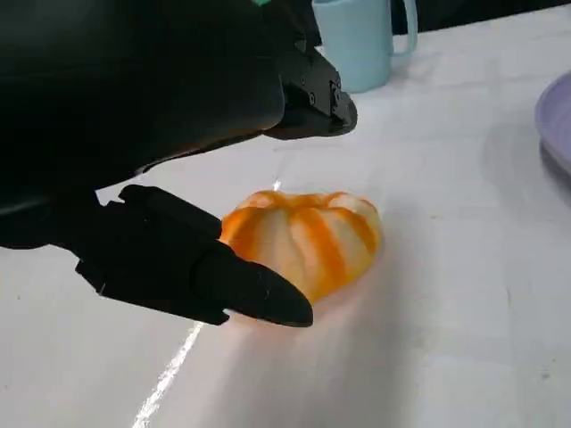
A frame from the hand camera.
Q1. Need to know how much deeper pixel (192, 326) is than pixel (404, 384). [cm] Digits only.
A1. 6.3

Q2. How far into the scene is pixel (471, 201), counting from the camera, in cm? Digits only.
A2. 23.0

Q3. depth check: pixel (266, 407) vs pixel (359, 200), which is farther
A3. pixel (359, 200)

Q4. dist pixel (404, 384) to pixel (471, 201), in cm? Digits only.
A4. 13.0

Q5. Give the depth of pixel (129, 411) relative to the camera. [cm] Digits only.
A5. 19.2

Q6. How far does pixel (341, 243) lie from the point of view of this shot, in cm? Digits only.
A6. 18.6

